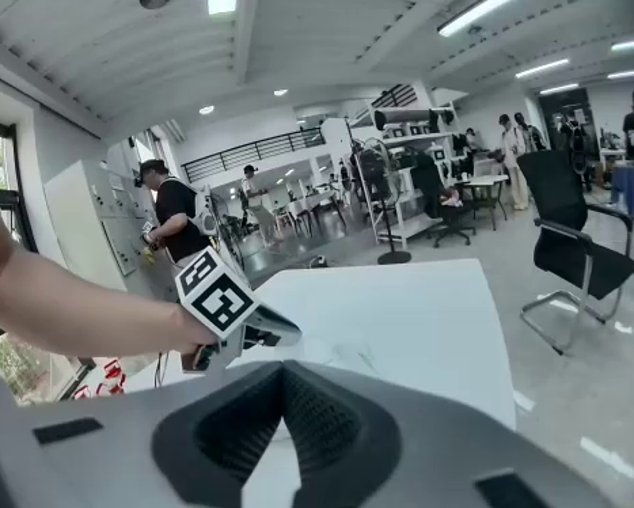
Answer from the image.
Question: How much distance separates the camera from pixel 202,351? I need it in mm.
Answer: 224

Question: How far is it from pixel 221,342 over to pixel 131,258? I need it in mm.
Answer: 1604

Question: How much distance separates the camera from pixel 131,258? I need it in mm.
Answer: 1179

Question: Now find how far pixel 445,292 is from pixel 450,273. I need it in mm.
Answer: 93

